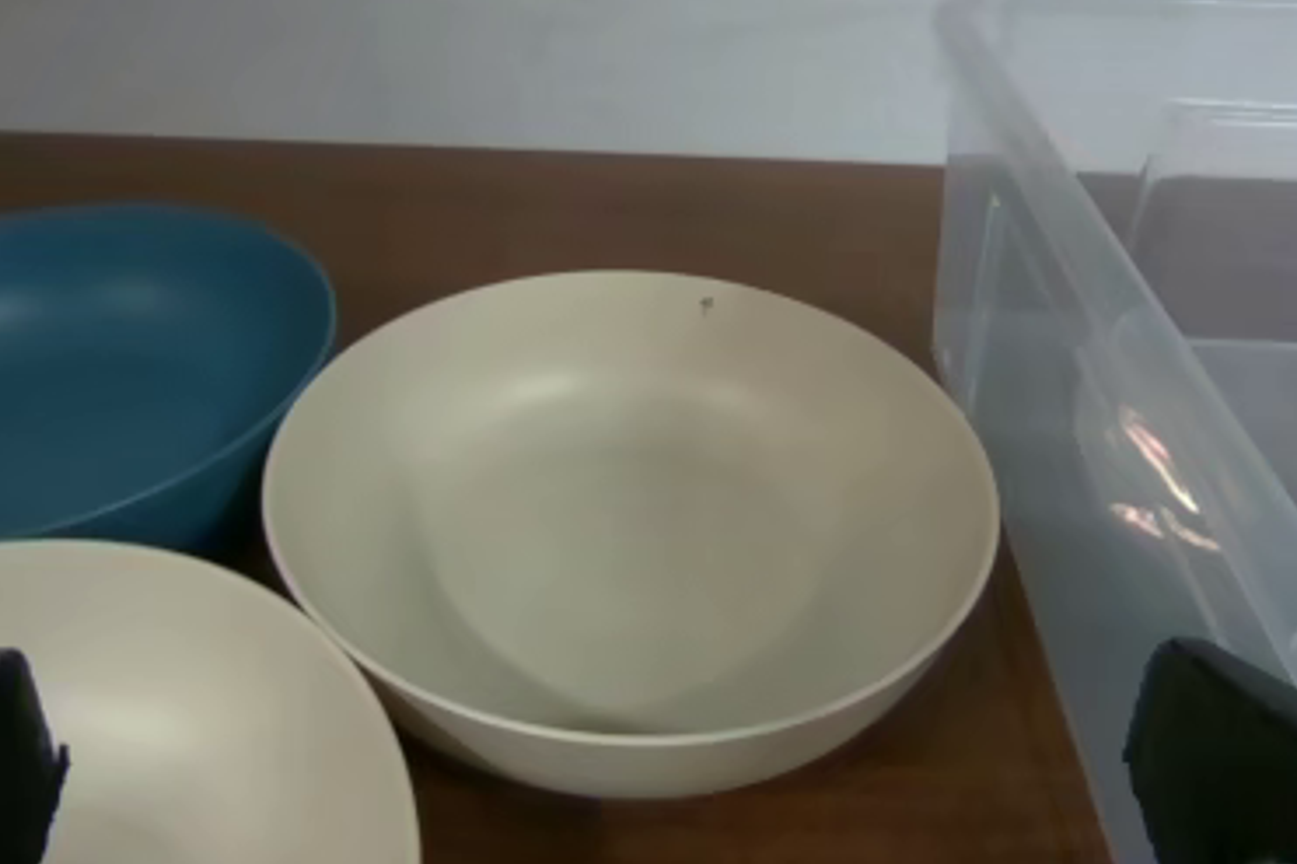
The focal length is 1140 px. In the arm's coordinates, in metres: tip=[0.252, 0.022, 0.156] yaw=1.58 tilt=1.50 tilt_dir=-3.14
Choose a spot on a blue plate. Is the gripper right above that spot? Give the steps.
Blue plate: pixel (29, 376)
Spot straight below the gripper: below the image
Error right in the image ~ -0.213 m
Error up in the image ~ 0.290 m
Image right, in the arm's axes = (cos(yaw), sin(yaw)) = (cos(1.58), sin(1.58)) = (-0.009, 1.000)
Image up, in the arm's axes = (-sin(yaw), cos(yaw)) = (-1.000, -0.009)
Move = error right * image right + error up * image up = -0.213 * (-0.009, 1.000) + 0.290 * (-1.000, -0.009) = (-0.288, -0.216) m
Goal = tip + move = (0.252, 0.022) + (-0.288, -0.216) = (-0.036, -0.194) m
Distance to move = sqrt((-0.288)**2 + (-0.216)**2) = 0.360 m
Lined up (within 0.02 m)? 0.360 >= 0.02, so no
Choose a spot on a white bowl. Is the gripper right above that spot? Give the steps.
White bowl: pixel (627, 494)
Spot straight below the gripper: below the image
Error right in the image ~ 0.011 m
Error up in the image ~ 0.226 m
Image right, in the arm's axes = (cos(yaw), sin(yaw)) = (cos(1.58), sin(1.58)) = (-0.009, 1.000)
Image up, in the arm's axes = (-sin(yaw), cos(yaw)) = (-1.000, -0.009)
Move = error right * image right + error up * image up = 0.011 * (-0.009, 1.000) + 0.226 * (-1.000, -0.009) = (-0.226, 0.009) m
Goal = tip + move = (0.252, 0.022) + (-0.226, 0.009) = (0.026, 0.031) m
Distance to move = sqrt((-0.226)**2 + 0.009**2) = 0.226 m
Lined up (within 0.02 m)? 0.226 >= 0.02, so no
